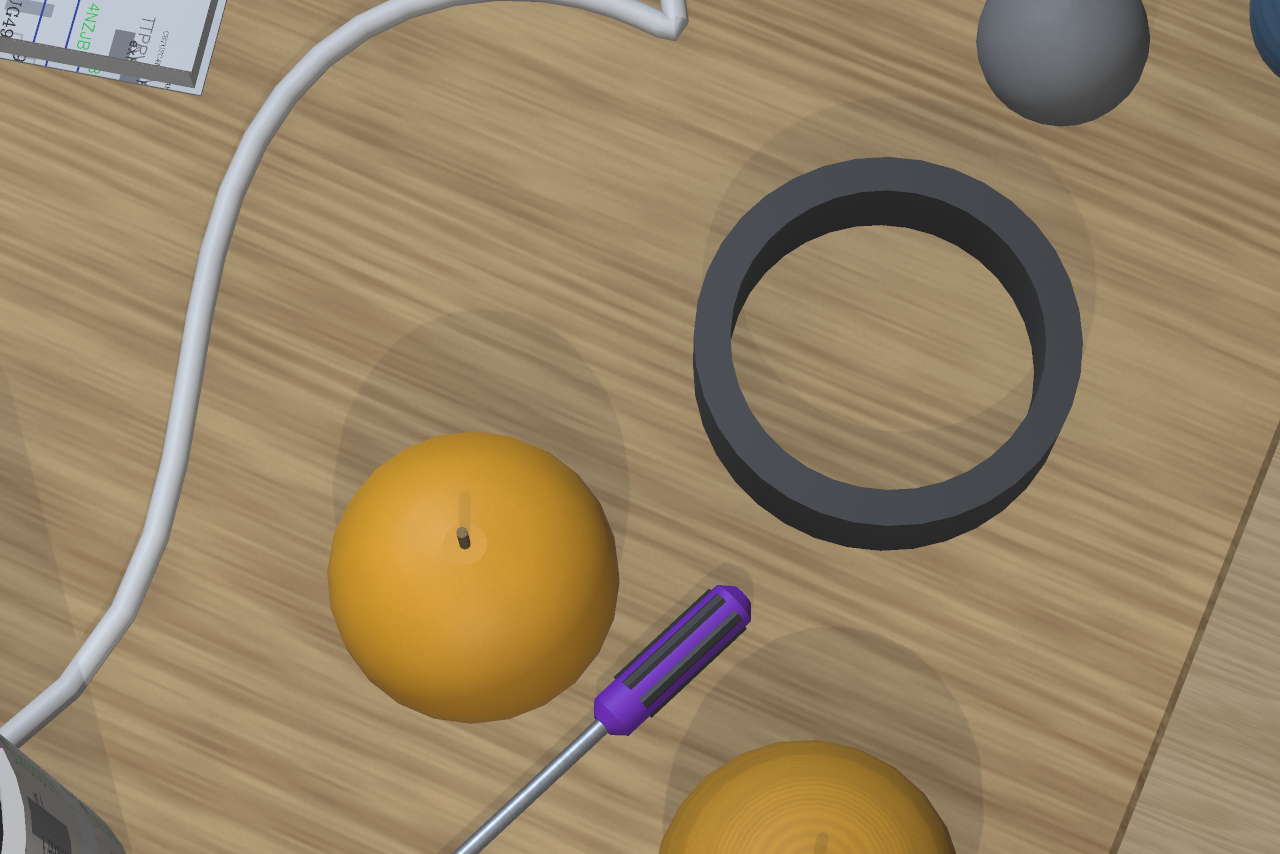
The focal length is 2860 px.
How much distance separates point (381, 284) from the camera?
718 mm

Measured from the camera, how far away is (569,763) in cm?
67.5

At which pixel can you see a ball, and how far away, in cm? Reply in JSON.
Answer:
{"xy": [1062, 56], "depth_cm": 69.3}

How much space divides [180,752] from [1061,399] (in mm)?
227

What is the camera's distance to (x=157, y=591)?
27.41 inches

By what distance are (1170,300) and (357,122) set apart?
0.211m

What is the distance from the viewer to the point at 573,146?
0.729m

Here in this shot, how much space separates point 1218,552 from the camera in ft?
2.286

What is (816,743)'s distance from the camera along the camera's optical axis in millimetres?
638

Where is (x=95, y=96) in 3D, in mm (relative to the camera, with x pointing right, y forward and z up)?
(-140, 734, 85)

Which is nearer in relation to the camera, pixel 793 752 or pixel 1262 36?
pixel 793 752

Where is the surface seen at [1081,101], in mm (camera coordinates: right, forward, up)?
(108, 700, 80)

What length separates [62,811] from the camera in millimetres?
594

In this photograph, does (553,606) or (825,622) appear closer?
(553,606)

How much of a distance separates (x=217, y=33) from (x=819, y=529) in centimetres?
20.4

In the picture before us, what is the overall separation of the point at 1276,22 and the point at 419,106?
8.50 inches

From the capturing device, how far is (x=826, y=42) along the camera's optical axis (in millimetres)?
736
